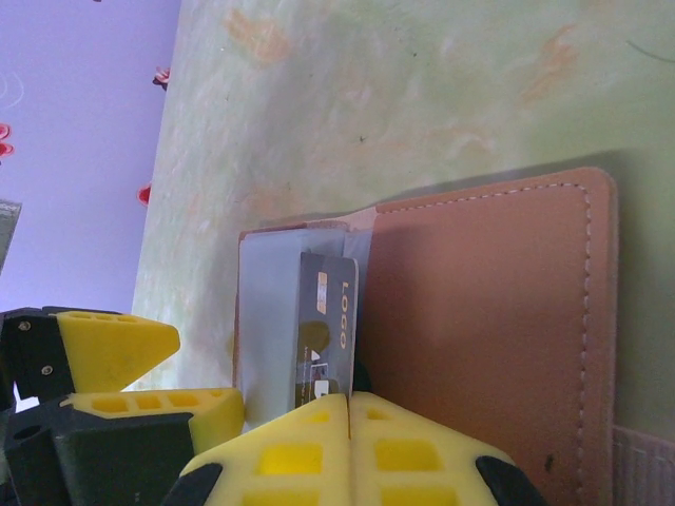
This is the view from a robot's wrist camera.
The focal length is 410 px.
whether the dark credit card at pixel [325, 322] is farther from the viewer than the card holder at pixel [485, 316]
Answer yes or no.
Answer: yes
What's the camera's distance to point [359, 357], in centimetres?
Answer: The depth is 11.4 centimetres.
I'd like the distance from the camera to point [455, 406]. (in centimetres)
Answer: Somewhere near 8.7 centimetres.
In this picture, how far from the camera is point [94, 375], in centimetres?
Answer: Maybe 22.0 centimetres.
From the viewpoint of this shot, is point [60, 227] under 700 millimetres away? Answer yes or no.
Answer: yes
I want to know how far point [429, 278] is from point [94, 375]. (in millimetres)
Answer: Roughly 206 millimetres in a straight line.
